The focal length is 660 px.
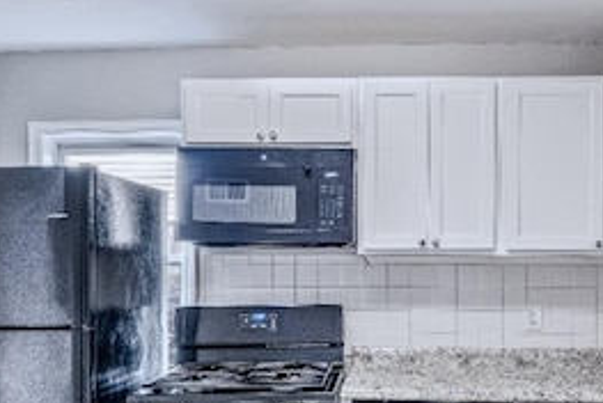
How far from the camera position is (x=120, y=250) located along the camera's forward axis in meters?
2.65

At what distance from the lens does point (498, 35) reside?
2.95 m

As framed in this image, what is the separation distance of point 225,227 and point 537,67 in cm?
162

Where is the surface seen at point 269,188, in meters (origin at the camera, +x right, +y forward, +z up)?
(-0.11, 2.75, 0.04)

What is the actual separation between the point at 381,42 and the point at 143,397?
6.12ft

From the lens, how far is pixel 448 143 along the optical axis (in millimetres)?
2731

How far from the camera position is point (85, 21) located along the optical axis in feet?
10.0

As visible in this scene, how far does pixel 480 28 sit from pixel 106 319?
1943 millimetres

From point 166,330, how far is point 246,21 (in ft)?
4.62

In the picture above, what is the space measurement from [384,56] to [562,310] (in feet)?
4.76

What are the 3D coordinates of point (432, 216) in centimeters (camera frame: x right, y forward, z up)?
(56, 272, -7)

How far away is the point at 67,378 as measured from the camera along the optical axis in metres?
2.37

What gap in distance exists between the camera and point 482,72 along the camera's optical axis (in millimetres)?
3073

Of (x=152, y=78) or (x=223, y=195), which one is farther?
(x=152, y=78)

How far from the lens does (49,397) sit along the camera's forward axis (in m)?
2.38

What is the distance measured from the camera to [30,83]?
11.5ft

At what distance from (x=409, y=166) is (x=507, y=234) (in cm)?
50

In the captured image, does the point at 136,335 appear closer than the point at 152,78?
Yes

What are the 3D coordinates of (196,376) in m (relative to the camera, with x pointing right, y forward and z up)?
(-0.40, 2.68, -0.71)

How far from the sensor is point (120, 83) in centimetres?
343
